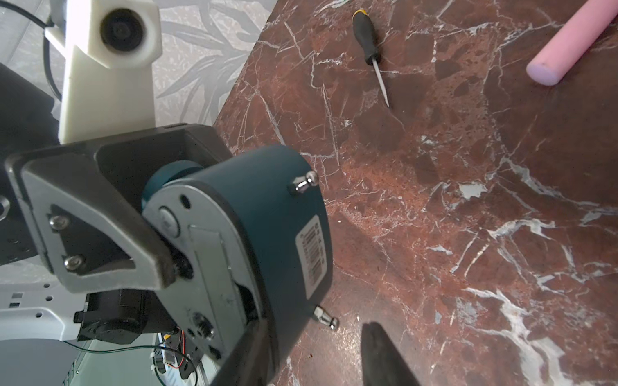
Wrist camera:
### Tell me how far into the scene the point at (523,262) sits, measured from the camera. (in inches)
Roughly 8.2 inches from the viewpoint.

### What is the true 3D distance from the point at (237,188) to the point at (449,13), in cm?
The distance is about 33.7 centimetres.

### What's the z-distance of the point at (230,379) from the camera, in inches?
2.8 inches, roughly.

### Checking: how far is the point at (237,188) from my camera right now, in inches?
Around 3.8 inches.

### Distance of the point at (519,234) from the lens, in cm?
21.5 centimetres.

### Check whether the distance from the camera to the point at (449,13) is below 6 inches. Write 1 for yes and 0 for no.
0

